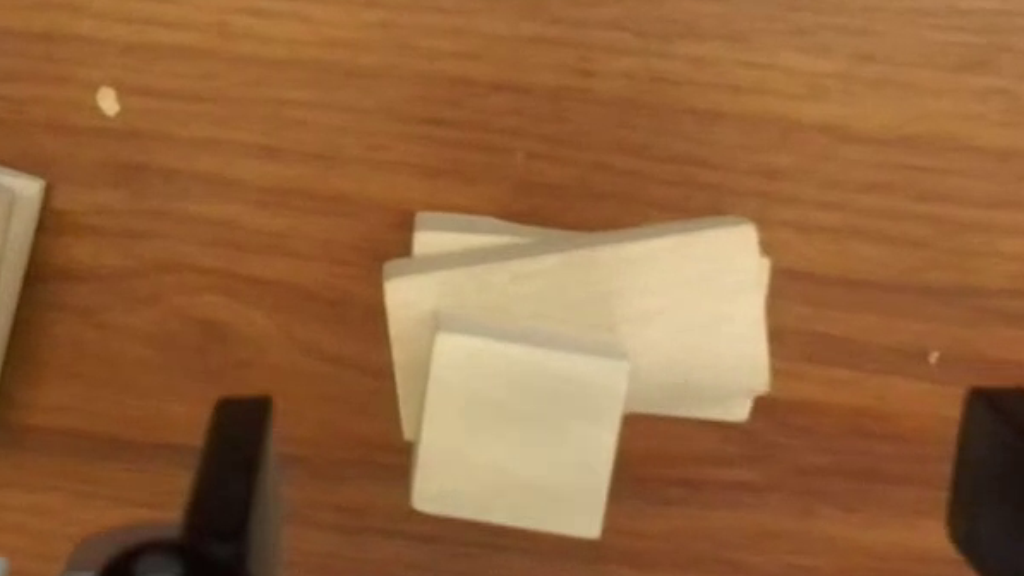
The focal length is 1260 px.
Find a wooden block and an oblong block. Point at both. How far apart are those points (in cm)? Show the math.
Wooden block: pixel (520, 429), depth ≈ 21.7 cm
Oblong block: pixel (678, 316), depth ≈ 22.1 cm
Gap in the image plane ≈ 3.4 cm
Depth gap = 22.1 − 21.7 = 0.4 cm
Distance = √(gap in the image plane² + depth gap²) = √(3.4² + 0.4²) = 3.4 cm
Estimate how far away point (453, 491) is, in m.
0.22
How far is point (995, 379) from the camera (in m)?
0.26
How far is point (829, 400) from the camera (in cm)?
26.4
